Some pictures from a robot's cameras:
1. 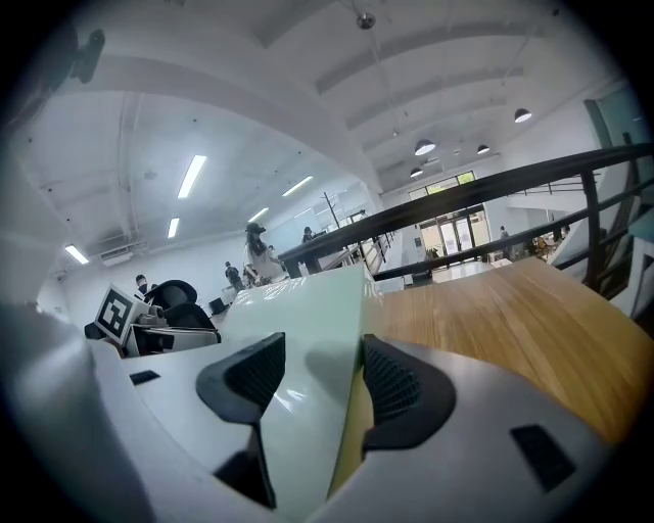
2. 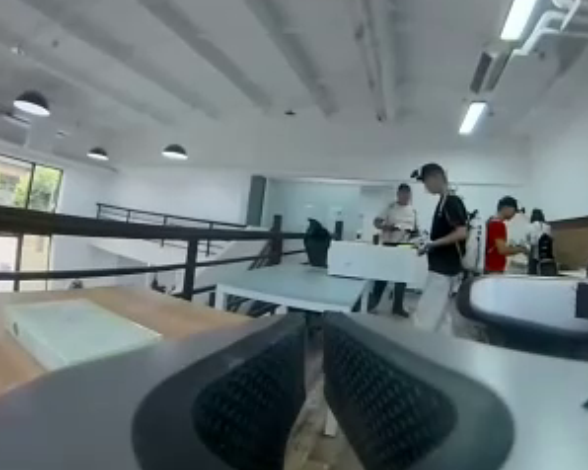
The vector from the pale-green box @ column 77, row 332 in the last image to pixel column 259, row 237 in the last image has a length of 2.23 metres.
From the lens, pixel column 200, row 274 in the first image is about 5.12 metres away.
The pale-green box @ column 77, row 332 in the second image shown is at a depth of 0.61 metres.
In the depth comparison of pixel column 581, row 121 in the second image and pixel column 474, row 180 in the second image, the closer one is pixel column 581, row 121 in the second image.
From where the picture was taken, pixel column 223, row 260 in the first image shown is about 6.00 metres away.
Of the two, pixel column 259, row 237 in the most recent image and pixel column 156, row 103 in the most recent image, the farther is pixel column 156, row 103 in the most recent image.
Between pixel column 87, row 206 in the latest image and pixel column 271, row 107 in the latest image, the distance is 5.51 metres.
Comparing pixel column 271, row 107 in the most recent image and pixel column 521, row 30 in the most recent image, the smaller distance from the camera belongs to pixel column 521, row 30 in the most recent image.
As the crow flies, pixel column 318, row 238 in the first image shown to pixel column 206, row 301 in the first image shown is 6.48 metres.
